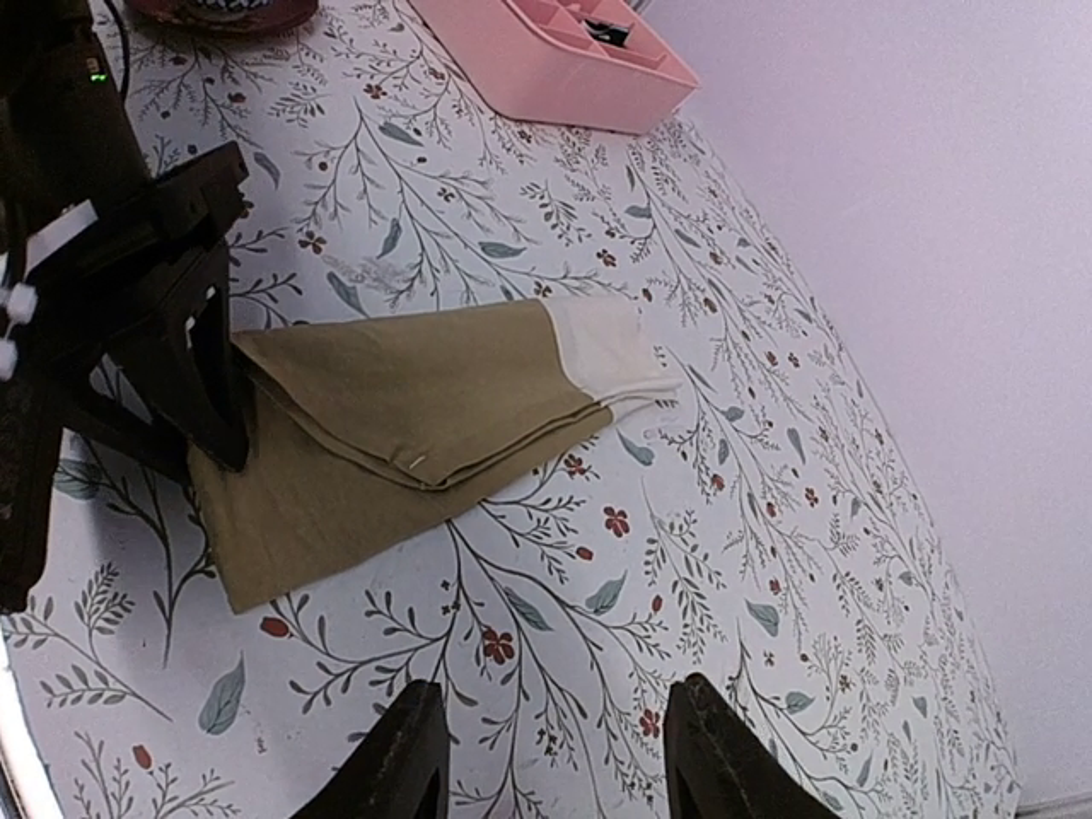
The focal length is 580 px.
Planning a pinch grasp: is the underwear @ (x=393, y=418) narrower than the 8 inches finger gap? Yes
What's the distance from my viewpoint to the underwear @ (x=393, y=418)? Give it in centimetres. 24.0
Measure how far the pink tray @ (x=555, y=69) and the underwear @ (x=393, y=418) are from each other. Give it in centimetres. 30.2
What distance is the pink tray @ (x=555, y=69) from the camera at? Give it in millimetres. 384
